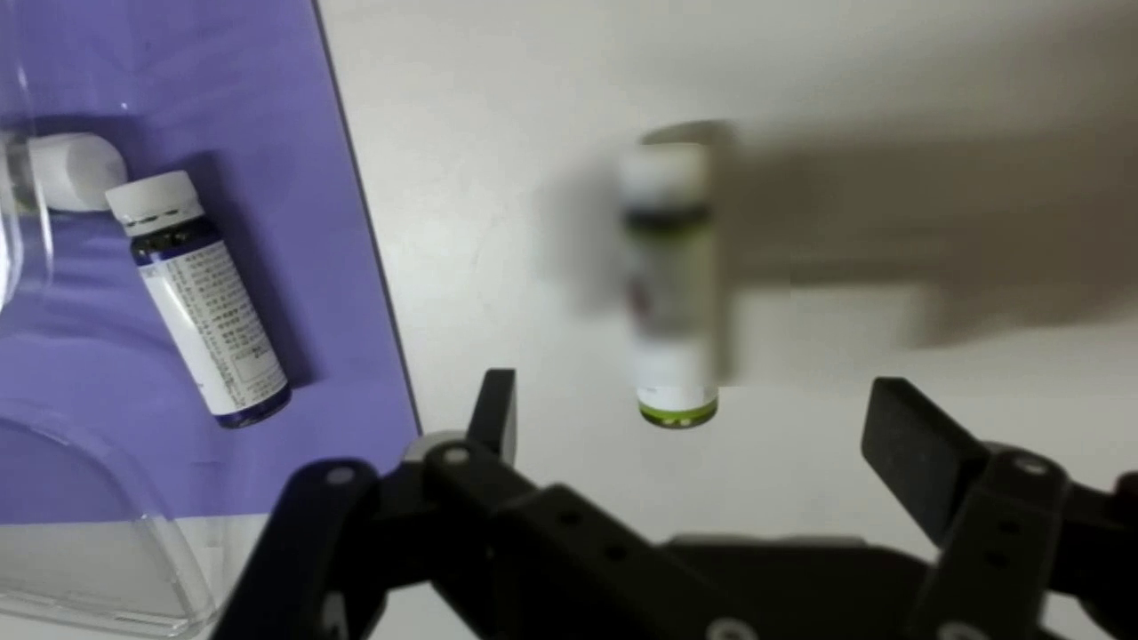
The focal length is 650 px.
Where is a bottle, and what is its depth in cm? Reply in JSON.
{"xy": [180, 252], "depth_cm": 18.8}
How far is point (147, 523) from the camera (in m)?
0.257
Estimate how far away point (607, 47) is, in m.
0.173
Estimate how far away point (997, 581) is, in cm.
8.0
